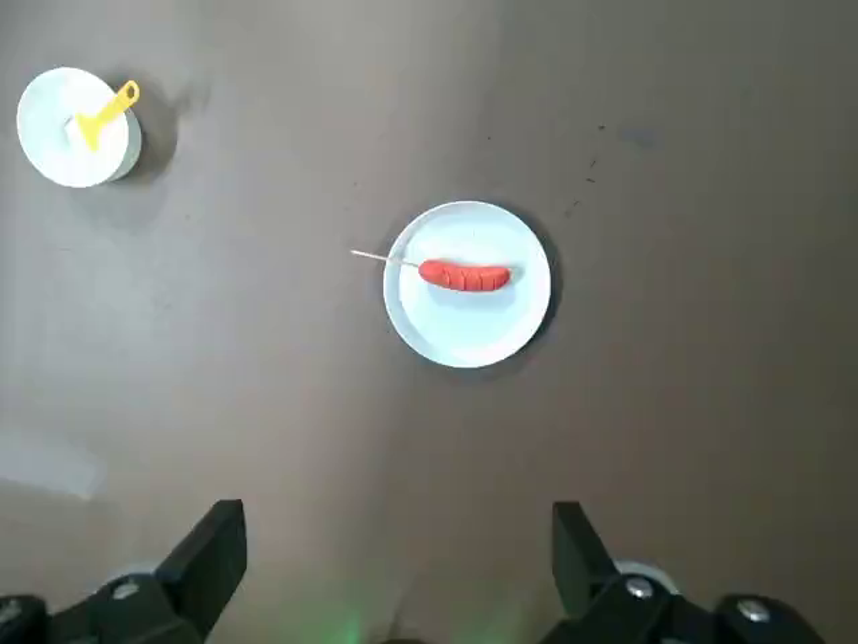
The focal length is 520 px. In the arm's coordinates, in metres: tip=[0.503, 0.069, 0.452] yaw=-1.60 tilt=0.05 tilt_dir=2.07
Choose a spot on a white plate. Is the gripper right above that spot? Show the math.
White plate: at (457, 329)
Going straight down, the gripper lands at: (442, 316)
Error right in the picture ≈ 0.017 m
Error up in the picture ≈ -0.014 m
Picture right, in the arm's axes = (cos(yaw), sin(yaw)) = (cos(-1.60), sin(-1.60)) = (-0.029, -1.000)
Picture up, in the arm's axes = (-sin(yaw), cos(yaw)) = (1.000, -0.029)
Move = error right × picture right + error up × picture up = 0.017 × (-0.029, -1.000) + (-0.014) × (1.000, -0.029) = (-0.014, -0.017) m
New position = tip + move = (0.503, 0.069) + (-0.014, -0.017) = (0.489, 0.052) m
Length of the move = √((-0.014)² + (-0.017)²) = 0.022 m
Lined up (within 0.02 m)? 0.022 ≥ 0.02, so no
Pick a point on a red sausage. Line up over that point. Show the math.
Red sausage: at (453, 275)
Going straight down, the gripper lands at: (442, 316)
Error right in the picture ≈ 0.013 m
Error up in the picture ≈ 0.047 m
Picture right, in the arm's axes = (cos(yaw), sin(yaw)) = (cos(-1.60), sin(-1.60)) = (-0.029, -1.000)
Picture up, in the arm's axes = (-sin(yaw), cos(yaw)) = (1.000, -0.029)
Move = error right × picture right + error up × picture up = 0.013 × (-0.029, -1.000) + 0.047 × (1.000, -0.029) = (0.047, -0.014) m
New position = tip + move = (0.503, 0.069) + (0.047, -0.014) = (0.550, 0.055) m
Length of the move = √(0.047² + (-0.014)²) = 0.049 m
Lined up before moving (within 0.02 m)? 0.049 ≥ 0.02, so no
